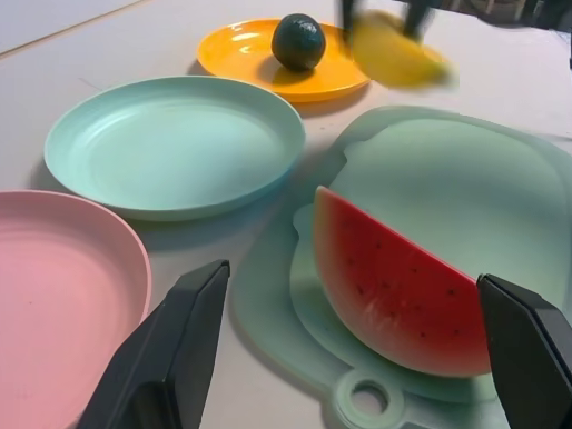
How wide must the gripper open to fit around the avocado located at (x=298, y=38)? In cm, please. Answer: Roughly 5.6 cm.
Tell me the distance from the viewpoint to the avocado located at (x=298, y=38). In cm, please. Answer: Its depth is about 46.6 cm.
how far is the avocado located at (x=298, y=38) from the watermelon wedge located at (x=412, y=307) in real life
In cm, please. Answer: Somewhere around 36.7 cm.
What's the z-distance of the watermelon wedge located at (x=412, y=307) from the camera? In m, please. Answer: Approximately 0.213 m.
